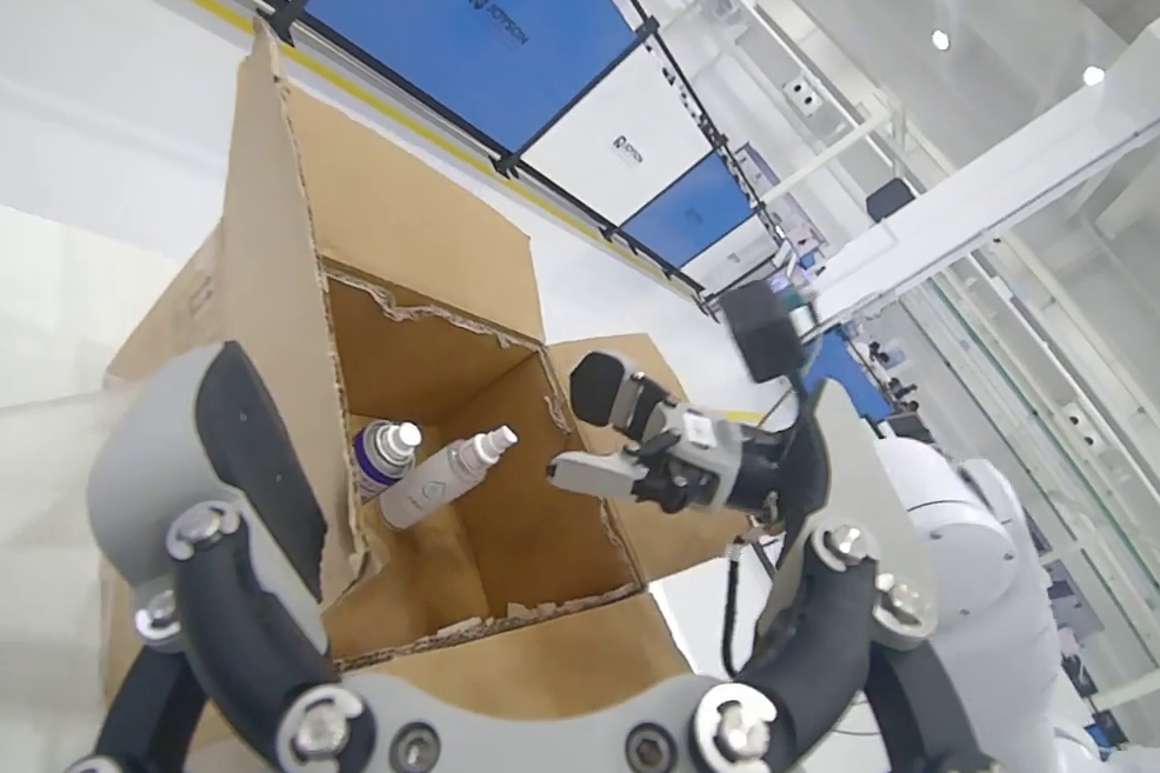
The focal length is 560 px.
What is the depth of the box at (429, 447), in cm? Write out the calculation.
Actual span ≈ 41.7 cm
Endpoints: (197, 252), (682, 660)
Span in pixels = √((682 - 197)² + (660 - 252)²) = 634 px
Depth = focal length × actual span / span in pixels = 560 × 41.7 / 634 = 36.8 cm
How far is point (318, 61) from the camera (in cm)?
222.6
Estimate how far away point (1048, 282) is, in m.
5.915
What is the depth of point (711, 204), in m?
4.289
